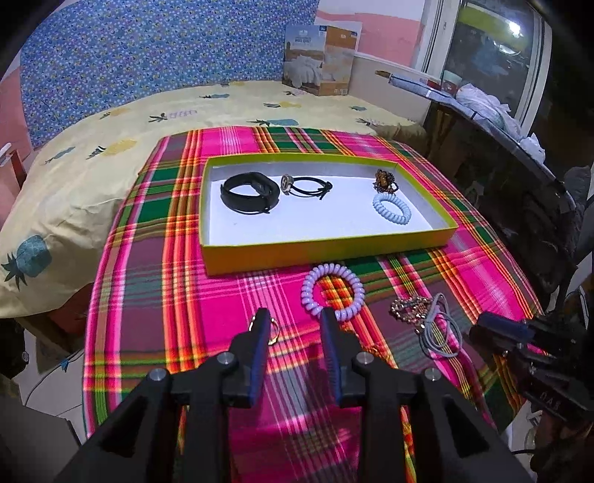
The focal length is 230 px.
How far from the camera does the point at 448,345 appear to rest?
158mm

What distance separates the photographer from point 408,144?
94.3 centimetres

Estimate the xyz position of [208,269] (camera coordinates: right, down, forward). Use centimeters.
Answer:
(-6.6, 1.1, 16.7)

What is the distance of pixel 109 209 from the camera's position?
1.114ft

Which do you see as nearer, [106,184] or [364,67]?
[106,184]

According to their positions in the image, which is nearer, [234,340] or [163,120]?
[234,340]

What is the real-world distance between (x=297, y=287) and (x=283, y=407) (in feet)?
0.303

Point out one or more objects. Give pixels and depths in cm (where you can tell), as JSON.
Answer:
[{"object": "small ring", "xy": [273, 330]}, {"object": "black band", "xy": [249, 193]}, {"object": "printed box", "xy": [321, 59], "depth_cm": 98.7}, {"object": "pale blue coil bracelet", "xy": [392, 207]}, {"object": "bed", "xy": [74, 159]}, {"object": "black cord bracelet", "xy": [307, 186]}]

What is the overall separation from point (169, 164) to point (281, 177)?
0.556 ft

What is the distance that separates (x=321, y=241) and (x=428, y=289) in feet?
0.405

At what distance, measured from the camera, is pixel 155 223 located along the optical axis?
200 millimetres

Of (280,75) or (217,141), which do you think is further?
(280,75)

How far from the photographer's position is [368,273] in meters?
0.200

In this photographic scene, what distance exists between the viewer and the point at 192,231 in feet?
0.663

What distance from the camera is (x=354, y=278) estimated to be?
0.184m

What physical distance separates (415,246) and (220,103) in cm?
100.1

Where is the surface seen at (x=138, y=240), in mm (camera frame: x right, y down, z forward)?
(-150, -14, 183)

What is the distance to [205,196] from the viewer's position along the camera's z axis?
0.680ft
